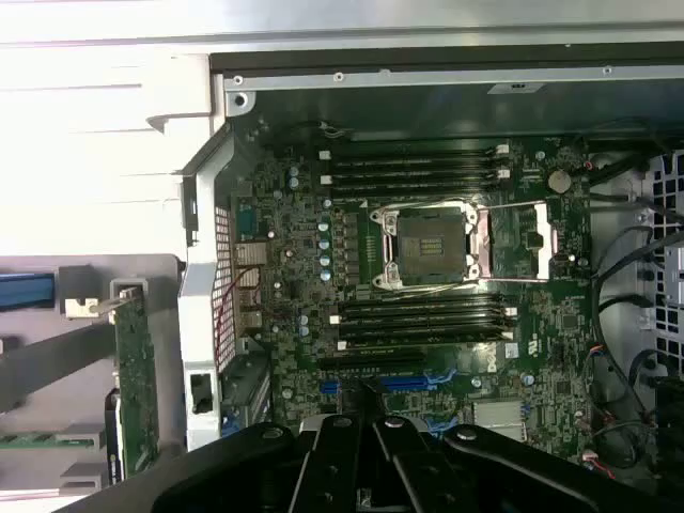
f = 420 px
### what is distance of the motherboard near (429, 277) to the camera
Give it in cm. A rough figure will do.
36 cm.

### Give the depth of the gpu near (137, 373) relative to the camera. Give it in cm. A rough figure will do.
32 cm.

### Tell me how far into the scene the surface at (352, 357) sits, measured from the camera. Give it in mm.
359 mm.

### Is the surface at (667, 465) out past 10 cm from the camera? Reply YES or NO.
YES.

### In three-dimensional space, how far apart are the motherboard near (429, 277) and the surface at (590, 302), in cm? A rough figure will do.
15 cm.

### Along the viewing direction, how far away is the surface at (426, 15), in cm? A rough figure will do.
36 cm.

